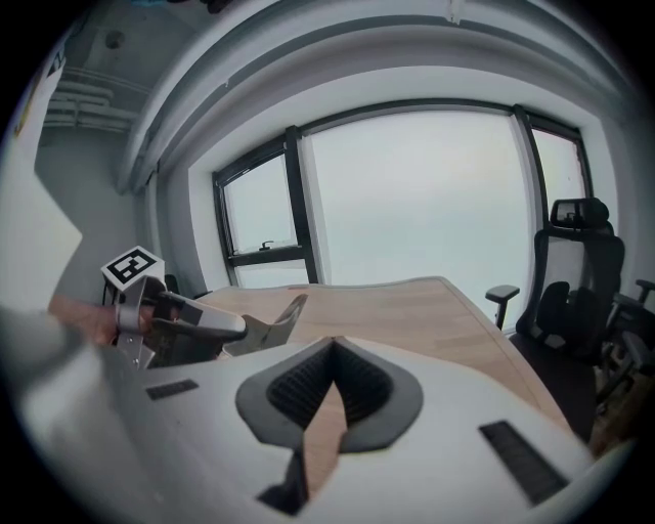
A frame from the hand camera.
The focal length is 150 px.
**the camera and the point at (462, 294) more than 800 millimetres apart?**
no

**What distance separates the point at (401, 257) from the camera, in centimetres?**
approximately 95.7 centimetres

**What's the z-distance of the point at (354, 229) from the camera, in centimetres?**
approximately 101.6 centimetres

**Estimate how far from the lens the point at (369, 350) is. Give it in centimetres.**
approximately 8.4 centimetres

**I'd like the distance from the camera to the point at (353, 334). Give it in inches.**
approximately 14.3 inches

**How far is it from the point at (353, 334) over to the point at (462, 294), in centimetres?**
approximately 39.4 centimetres

